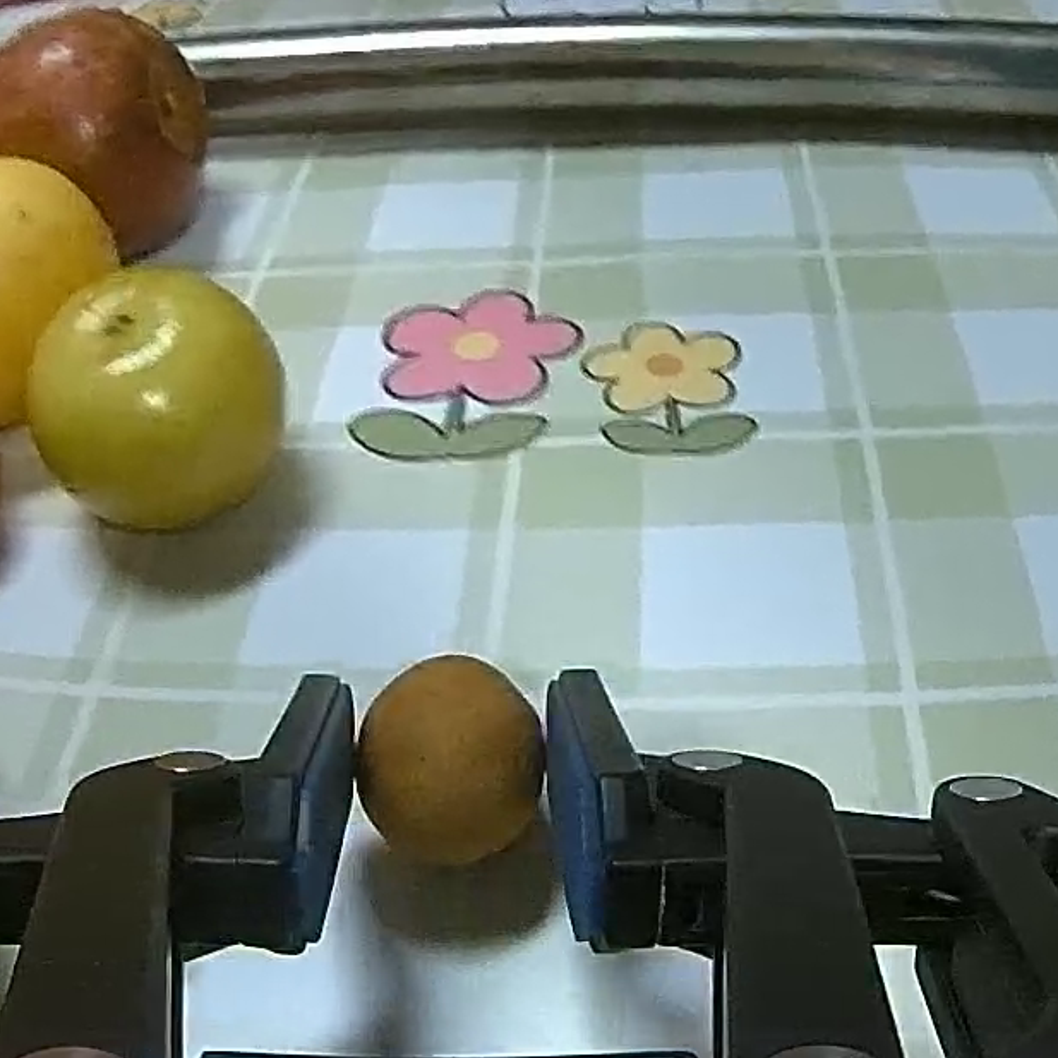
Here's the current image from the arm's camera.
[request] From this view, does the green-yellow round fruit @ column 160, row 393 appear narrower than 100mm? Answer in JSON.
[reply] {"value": true}
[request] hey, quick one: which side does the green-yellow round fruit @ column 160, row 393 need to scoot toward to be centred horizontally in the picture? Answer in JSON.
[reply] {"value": "right"}
